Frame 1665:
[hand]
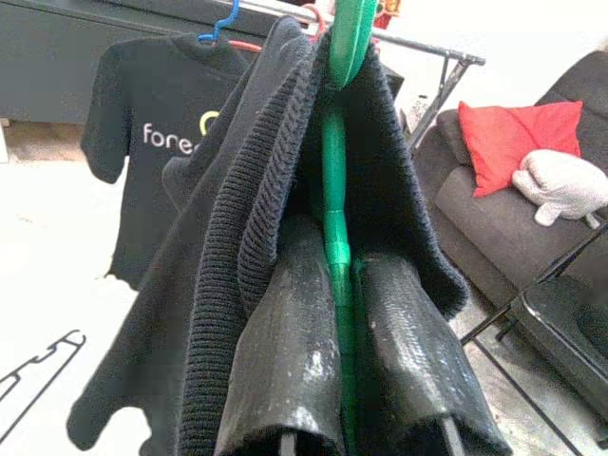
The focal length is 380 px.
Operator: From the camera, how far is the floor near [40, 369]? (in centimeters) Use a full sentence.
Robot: Along the camera's viewing axis, the floor near [40, 369] is 81.4 cm out.
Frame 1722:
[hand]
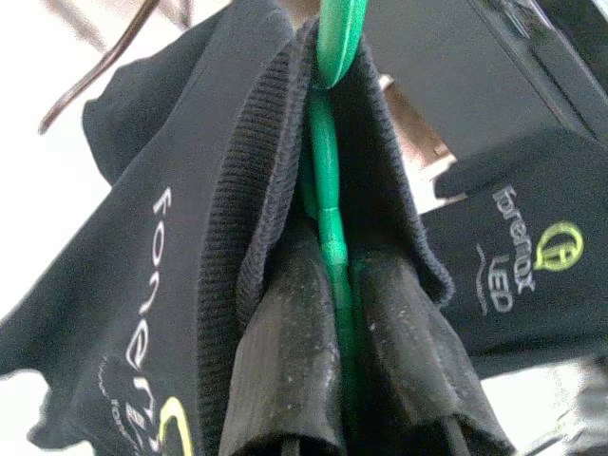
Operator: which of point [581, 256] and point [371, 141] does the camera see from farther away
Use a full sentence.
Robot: Between point [581, 256] and point [371, 141], the one lying at greater depth is point [581, 256].
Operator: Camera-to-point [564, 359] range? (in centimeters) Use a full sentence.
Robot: The image puts point [564, 359] at a depth of 56.5 cm.
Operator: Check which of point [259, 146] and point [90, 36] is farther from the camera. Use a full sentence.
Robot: Of point [259, 146] and point [90, 36], the one farther from the camera is point [90, 36].
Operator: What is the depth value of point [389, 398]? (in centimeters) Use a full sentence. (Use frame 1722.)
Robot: In camera coordinates, point [389, 398] has a depth of 5.5 cm.
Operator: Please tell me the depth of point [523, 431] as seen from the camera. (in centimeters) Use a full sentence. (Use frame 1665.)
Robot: The depth at point [523, 431] is 111.0 cm.
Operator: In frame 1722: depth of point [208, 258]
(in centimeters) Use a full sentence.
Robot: Point [208, 258] has a depth from the camera of 8.0 cm.
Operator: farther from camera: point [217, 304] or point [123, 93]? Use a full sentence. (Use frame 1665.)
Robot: Checking point [217, 304] against point [123, 93], the farther from the camera turns out to be point [123, 93].
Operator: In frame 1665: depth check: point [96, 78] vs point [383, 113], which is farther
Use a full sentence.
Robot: Of the pair point [96, 78] and point [383, 113], the one farther out is point [96, 78].
